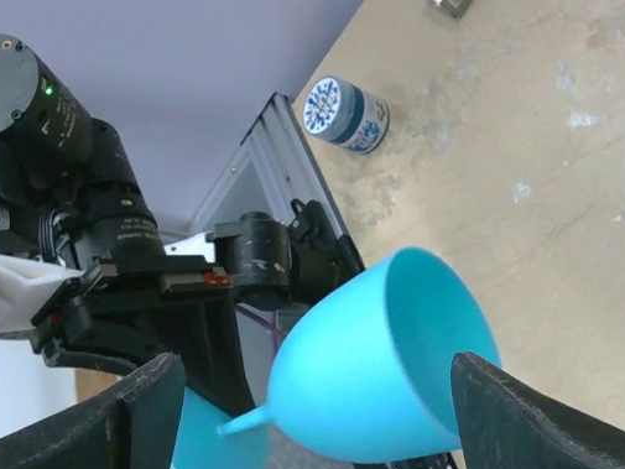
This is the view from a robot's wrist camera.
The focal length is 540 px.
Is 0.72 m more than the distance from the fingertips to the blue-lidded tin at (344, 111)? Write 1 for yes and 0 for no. 1
